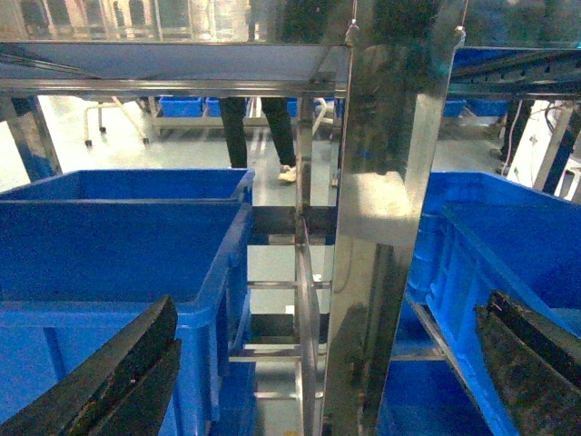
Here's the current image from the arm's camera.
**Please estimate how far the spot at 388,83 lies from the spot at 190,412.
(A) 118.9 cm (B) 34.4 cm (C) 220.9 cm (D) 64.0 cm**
(B)

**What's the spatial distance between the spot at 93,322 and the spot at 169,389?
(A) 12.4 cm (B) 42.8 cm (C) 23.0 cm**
(C)

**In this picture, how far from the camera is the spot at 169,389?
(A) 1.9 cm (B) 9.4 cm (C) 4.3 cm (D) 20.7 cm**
(B)

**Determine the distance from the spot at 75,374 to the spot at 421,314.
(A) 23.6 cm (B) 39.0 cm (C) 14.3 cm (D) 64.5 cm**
(D)

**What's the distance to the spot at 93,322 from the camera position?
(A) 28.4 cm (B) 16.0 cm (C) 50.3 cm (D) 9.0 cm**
(A)

